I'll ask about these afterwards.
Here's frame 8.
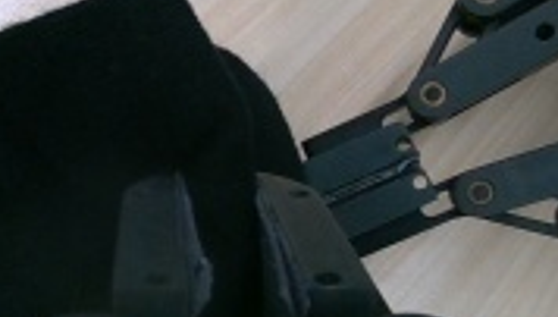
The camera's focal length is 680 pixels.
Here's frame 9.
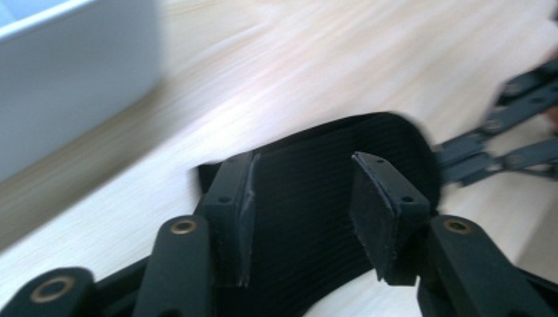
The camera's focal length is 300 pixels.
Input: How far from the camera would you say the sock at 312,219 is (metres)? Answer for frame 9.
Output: 0.157
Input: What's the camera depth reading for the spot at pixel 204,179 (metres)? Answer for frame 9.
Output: 0.158
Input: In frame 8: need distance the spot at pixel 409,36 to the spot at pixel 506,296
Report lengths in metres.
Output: 0.081
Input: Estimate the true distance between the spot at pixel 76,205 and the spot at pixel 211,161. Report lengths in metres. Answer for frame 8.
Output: 0.026
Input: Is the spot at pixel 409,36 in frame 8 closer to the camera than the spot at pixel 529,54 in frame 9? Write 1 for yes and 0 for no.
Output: 1
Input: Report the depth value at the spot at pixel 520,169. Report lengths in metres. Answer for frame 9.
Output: 0.166
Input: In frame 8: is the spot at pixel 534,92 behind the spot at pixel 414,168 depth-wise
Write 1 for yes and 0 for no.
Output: 1
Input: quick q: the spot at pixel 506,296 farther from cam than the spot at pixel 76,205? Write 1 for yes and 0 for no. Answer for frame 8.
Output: 1
